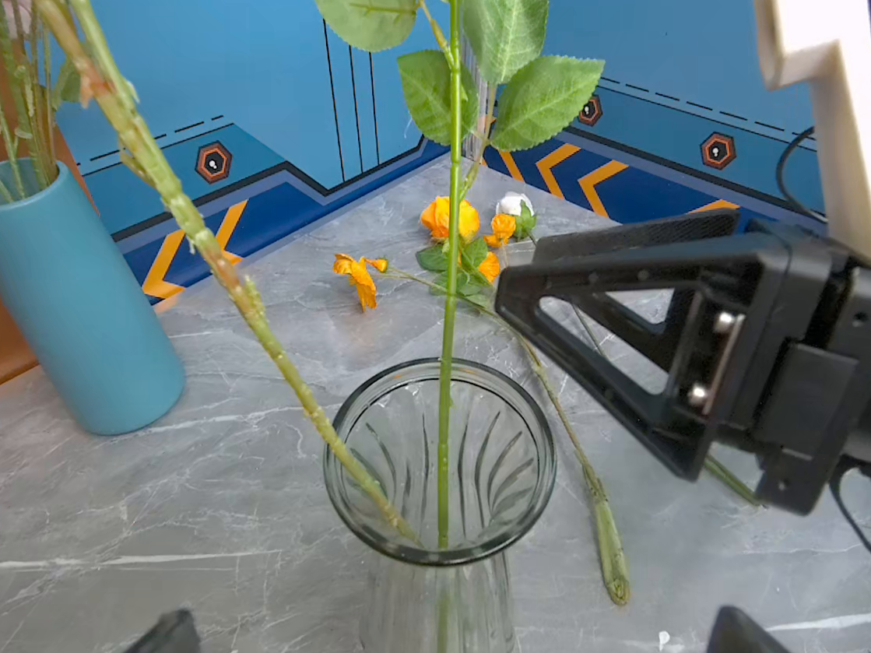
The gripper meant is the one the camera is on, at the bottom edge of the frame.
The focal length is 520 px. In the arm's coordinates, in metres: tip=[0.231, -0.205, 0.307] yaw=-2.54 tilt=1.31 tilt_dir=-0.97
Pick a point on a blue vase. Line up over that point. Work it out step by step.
Blue vase: at (46, 249)
Where the gripper would land: below the picture
Offset right in the picture ≈ -0.277 m
Offset up in the picture ≈ 0.276 m
Picture right, in the arm's axes = (cos(yaw), sin(yaw)) = (cos(-2.54), sin(-2.54)) = (-0.824, -0.566)
Picture up, in the arm's axes = (-sin(yaw), cos(yaw)) = (0.566, -0.824)
Move = offset right × picture right + offset up × picture up = -0.277 × (-0.824, -0.566) + 0.276 × (0.566, -0.824) = (0.384, -0.071) m
Target = tip + move = (0.231, -0.205) + (0.384, -0.071) = (0.615, -0.276) m
Distance to move = √(0.384² + (-0.071)²) = 0.391 m
Lined up before moving (within 0.02 m)? 0.391 ≥ 0.02, so no
